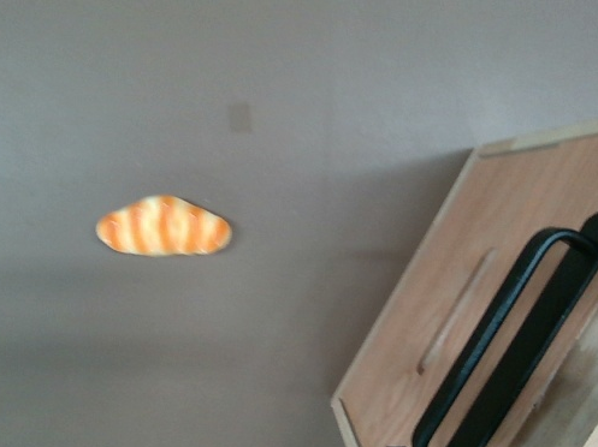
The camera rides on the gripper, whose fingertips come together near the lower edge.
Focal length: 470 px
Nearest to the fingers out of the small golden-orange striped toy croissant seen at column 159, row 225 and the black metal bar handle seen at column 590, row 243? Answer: black metal bar handle
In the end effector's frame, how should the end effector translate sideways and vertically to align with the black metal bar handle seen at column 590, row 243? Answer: right: 0.190 m, up: 0.059 m
